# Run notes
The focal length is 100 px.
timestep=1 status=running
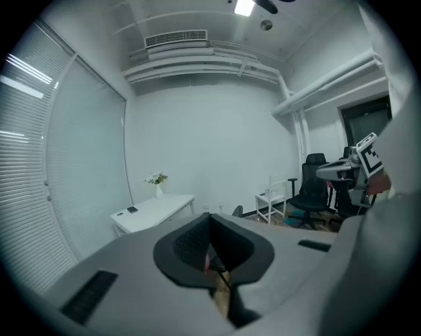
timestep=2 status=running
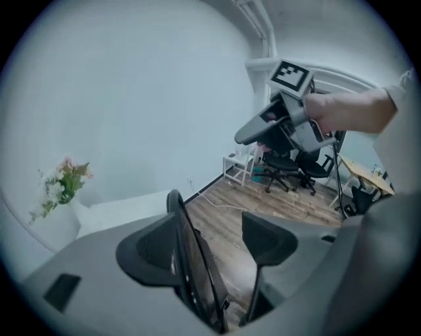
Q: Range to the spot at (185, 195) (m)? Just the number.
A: 1.27
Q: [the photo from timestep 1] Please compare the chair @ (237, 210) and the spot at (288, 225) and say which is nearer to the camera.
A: chair @ (237, 210)
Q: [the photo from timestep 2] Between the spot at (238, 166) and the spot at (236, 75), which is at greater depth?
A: spot at (238, 166)
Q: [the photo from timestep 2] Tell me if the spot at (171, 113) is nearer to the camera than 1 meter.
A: Yes
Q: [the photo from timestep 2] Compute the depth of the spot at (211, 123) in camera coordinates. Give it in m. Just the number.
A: 1.18
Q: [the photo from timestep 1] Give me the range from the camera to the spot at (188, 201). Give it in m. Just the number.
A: 1.06
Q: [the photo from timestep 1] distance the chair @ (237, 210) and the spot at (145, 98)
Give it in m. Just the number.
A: 2.31
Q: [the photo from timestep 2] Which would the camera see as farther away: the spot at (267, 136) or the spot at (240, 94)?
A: spot at (240, 94)
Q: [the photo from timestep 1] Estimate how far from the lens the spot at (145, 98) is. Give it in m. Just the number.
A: 1.47
